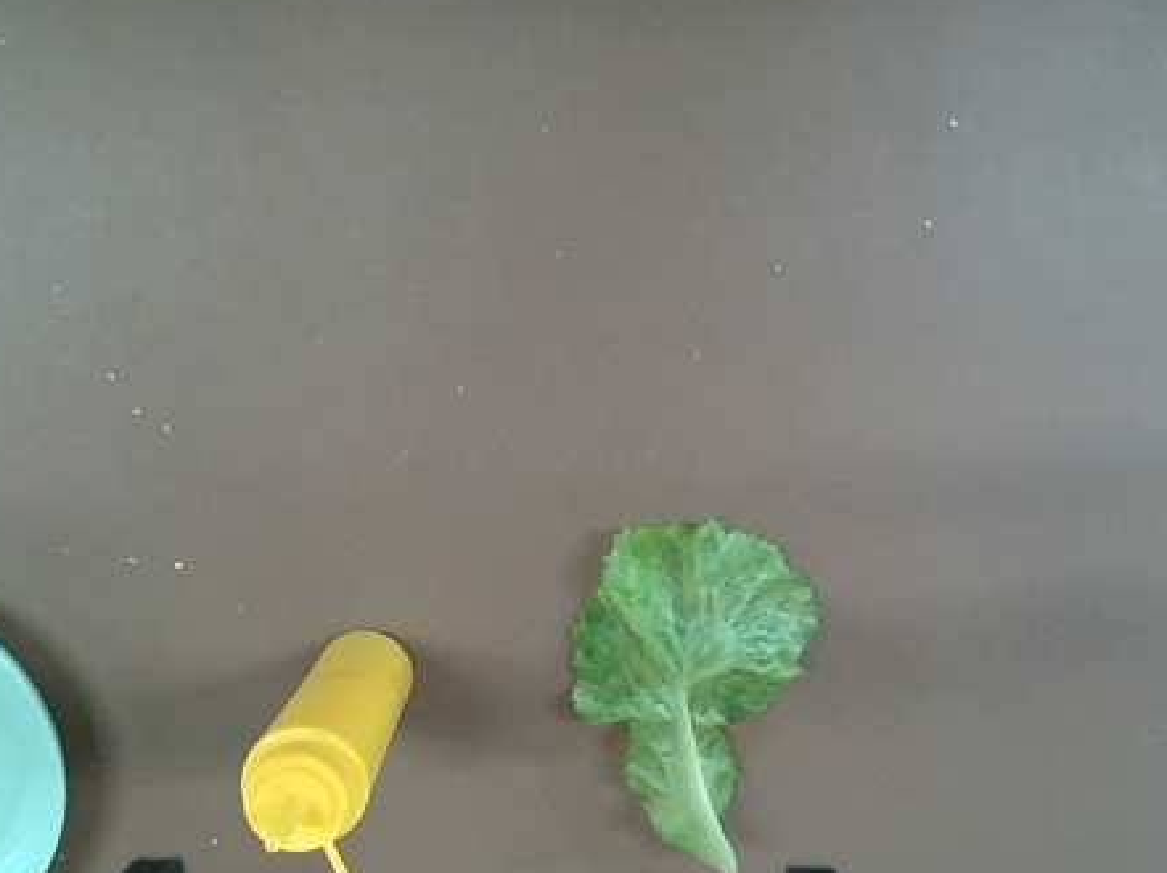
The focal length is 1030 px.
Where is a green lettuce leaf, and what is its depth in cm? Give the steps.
Pixel: (694, 630)
Opposite edges: (639, 793), (728, 530)
Span in pixels = √((728 − 639)² + (793 − 530)²) = 278 px
Physical span ≈ 13.8 cm
Distance from the camera = focal length × physical span ÷ span in pixels = 1030 × 13.8 ÷ 278 = 51.1 cm
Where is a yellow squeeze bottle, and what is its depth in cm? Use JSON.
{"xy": [310, 771], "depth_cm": 36.7}
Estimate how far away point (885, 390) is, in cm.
49.2
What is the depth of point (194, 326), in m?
0.482
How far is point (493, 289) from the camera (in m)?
0.481
